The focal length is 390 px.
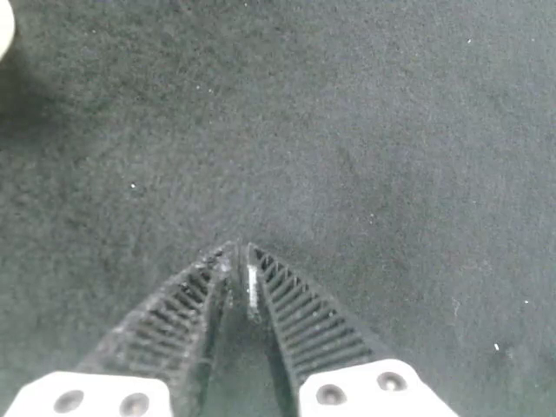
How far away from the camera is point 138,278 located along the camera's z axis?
136 mm

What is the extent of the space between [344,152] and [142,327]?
112 mm

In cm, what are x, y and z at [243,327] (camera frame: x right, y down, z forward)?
(-1.0, 4.3, 13.4)

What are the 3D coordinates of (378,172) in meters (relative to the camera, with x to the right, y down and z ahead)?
(0.046, -0.013, 0.175)

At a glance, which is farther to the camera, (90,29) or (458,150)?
(458,150)

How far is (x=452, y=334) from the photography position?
0.576ft

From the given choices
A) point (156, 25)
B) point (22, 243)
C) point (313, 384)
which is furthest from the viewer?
point (156, 25)

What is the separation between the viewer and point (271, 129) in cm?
16.1

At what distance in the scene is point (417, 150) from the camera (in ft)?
0.603

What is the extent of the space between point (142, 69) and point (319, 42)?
77mm

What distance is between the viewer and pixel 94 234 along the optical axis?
0.133 meters

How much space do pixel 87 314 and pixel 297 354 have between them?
0.078 metres

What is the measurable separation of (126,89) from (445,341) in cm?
16.7

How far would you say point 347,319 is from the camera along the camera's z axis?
0.314 feet

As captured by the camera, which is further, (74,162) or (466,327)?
(466,327)

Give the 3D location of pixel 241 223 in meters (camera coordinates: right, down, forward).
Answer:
(-0.012, 0.009, 0.151)

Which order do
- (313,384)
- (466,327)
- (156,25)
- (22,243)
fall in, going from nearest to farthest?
(313,384) → (22,243) → (156,25) → (466,327)

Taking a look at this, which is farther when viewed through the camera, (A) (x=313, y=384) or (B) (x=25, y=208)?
(B) (x=25, y=208)

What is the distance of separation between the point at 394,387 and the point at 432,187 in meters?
0.124

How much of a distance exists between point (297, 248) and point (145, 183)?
6.3 cm

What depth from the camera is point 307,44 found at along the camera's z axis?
17.2cm

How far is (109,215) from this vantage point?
13.6 cm

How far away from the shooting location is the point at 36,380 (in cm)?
12.2
